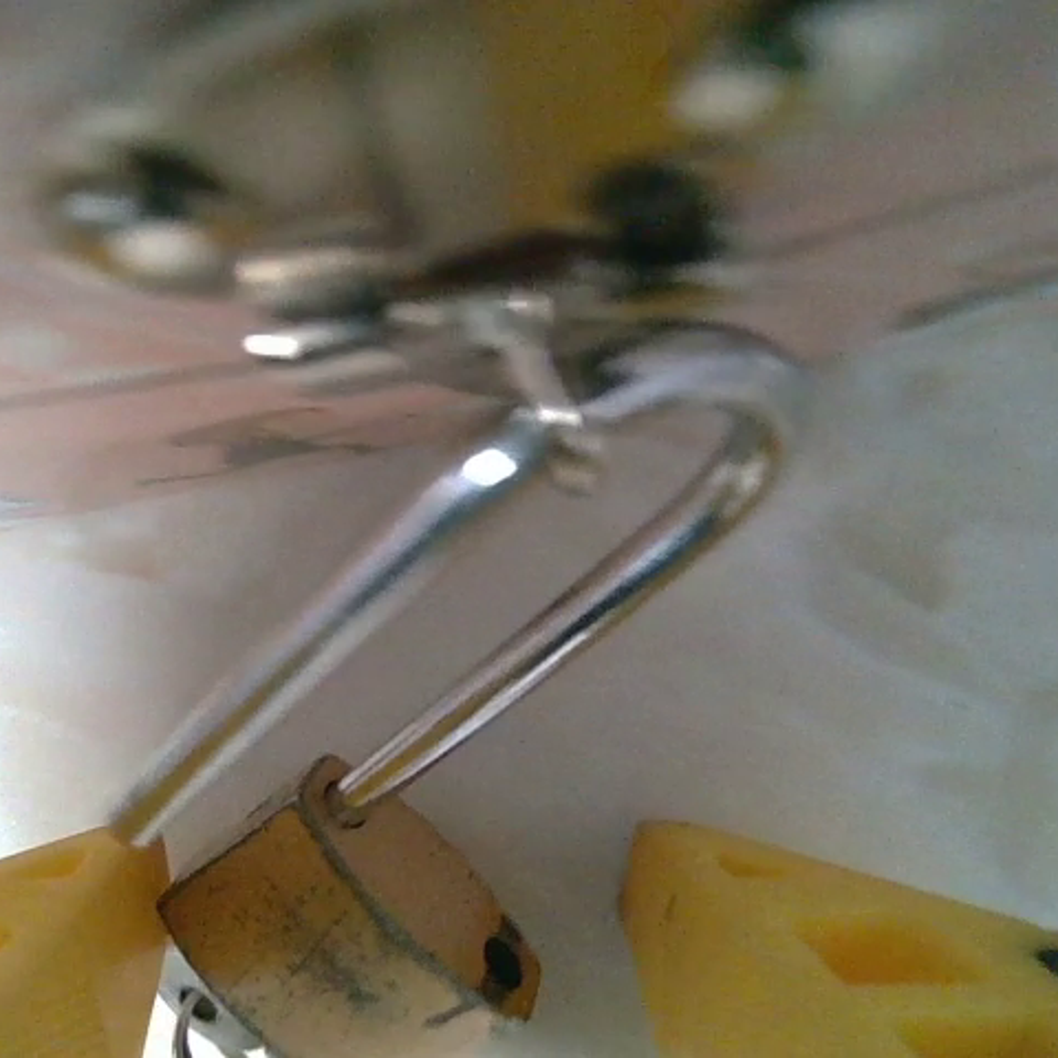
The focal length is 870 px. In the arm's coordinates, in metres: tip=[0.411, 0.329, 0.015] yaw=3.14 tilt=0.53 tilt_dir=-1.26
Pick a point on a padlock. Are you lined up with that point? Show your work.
Padlock: pixel (347, 937)
Going straight down, the gripper lands at: (409, 866)
Error right in the picture ~ -0.003 m
Error up in the picture ~ -0.002 m
Picture right, in the arm's axes = (cos(yaw), sin(yaw)) = (cos(3.14), sin(3.14)) = (-1.000, 0.002)
Picture up, in the arm's axes = (-sin(yaw), cos(yaw)) = (-0.002, -1.000)
Move = error right * picture right + error up * picture up = -0.003 * (-1.000, 0.002) + (-0.002) * (-0.002, -1.000) = (0.003, 0.002) m
Goal = tip + move = (0.411, 0.329) + (0.003, 0.002) = (0.414, 0.331) m
Length of the move = sqrt(0.003**2 + 0.002**2) = 0.004 m
Lined up (within 0.02 m)? 0.004 < 0.02, so yes
